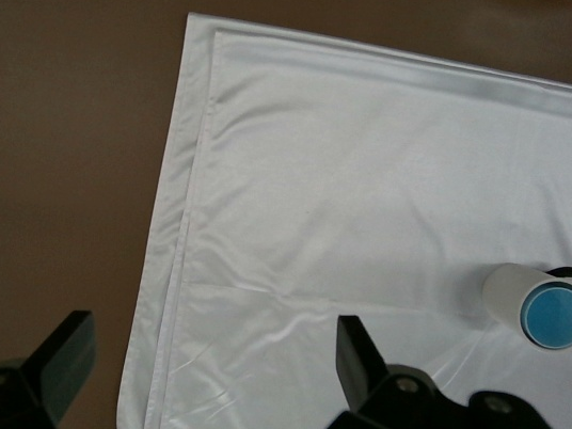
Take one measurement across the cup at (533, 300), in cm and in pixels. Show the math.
Actual size ≈ 8.3 cm
Opposite edges: (525, 337), (541, 272)
Size in pixels = √((541 - 525)² + (337 - 272)²) = 67 px
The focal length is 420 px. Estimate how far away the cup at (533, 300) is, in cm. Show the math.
Distance = focal length · actual size / size in pixels = 420 · 8.3 / 67 = 52.0 cm
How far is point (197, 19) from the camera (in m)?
0.569
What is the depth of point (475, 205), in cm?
57.8
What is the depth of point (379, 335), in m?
0.588
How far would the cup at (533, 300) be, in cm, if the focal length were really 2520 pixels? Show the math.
Distance = focal length · actual size / size in pixels = 2520 · 8.3 / 67 = 312.2 cm
